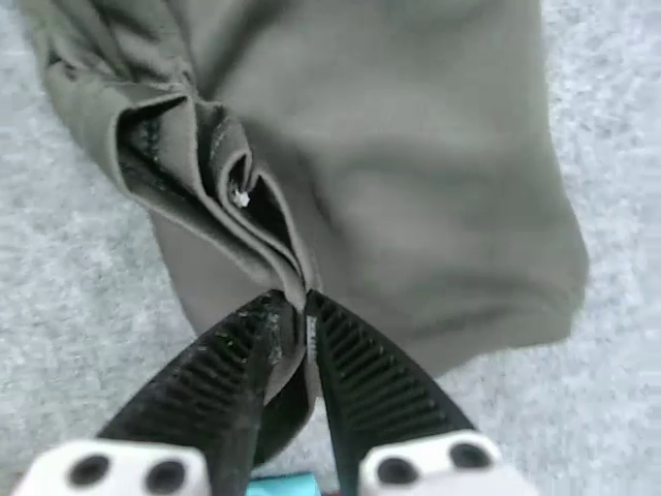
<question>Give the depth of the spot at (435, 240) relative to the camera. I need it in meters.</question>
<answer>Approximately 0.176 meters.</answer>
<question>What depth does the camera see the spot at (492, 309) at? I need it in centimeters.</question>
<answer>About 19.0 centimeters.</answer>
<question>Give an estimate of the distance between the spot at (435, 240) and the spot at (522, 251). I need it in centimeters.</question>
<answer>3.6 centimeters</answer>
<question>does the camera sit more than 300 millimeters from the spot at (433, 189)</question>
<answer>no</answer>
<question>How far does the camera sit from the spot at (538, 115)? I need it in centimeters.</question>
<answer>That's 16.8 centimeters.</answer>
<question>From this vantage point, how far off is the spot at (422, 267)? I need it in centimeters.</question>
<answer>17.9 centimeters or so.</answer>
